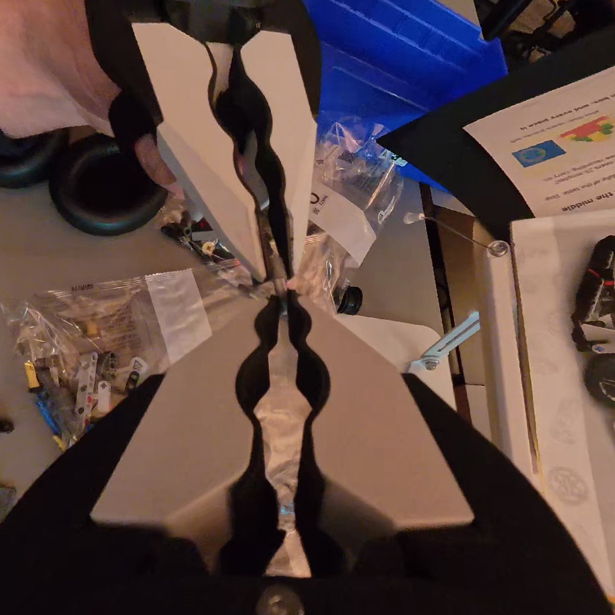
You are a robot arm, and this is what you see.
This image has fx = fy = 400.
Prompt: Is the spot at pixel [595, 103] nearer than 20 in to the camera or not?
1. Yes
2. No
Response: 1

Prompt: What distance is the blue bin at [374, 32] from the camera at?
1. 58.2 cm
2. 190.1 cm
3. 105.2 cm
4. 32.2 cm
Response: 1

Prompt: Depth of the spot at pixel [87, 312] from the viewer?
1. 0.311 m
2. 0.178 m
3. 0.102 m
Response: 1

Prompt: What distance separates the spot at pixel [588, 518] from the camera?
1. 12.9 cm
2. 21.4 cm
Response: 2

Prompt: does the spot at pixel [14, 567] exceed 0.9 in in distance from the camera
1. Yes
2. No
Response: 1

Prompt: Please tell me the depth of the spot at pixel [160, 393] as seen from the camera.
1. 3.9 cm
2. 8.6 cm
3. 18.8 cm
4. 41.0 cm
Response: 2

